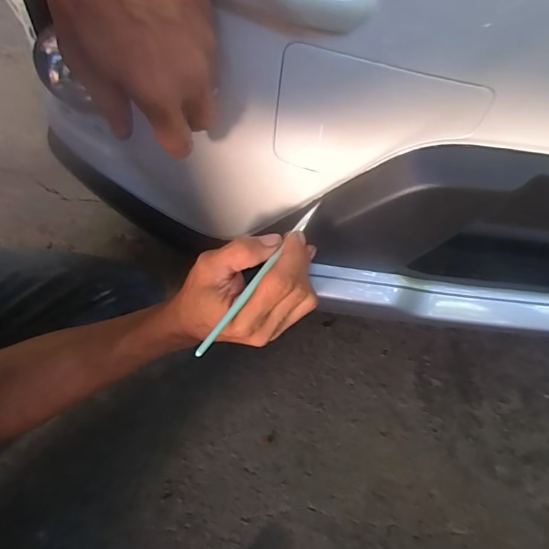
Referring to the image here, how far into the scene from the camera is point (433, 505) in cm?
59.5

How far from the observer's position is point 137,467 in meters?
0.595

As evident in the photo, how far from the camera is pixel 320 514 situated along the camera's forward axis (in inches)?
22.63

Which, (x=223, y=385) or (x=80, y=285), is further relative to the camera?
(x=223, y=385)

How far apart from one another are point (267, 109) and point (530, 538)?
682 millimetres

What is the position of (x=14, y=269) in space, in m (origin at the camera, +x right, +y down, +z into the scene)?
(-0.336, -0.007, 0.523)

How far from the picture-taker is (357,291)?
1.249 feet

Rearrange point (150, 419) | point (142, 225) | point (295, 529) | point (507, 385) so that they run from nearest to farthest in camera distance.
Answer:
point (142, 225) < point (295, 529) < point (150, 419) < point (507, 385)

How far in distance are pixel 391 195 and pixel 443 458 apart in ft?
1.725

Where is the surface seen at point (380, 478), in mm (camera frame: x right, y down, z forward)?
(160, 309, 614)

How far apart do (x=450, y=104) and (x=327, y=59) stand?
7.7cm

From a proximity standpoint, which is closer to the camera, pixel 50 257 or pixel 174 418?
pixel 50 257

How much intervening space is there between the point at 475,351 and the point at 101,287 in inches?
26.00

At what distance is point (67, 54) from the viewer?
0.219 meters

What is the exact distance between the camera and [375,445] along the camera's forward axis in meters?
0.642

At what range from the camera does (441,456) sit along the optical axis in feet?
2.103

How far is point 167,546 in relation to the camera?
1.762ft

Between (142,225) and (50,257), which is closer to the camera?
(142,225)

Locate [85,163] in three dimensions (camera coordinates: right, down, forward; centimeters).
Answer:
(-24.1, -14.1, 51.6)

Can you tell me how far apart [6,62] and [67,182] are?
70.1 cm

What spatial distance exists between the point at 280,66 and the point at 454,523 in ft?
2.099

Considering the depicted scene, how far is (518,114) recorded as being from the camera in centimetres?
23.9

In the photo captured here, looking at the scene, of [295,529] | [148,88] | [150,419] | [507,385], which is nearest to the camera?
[148,88]
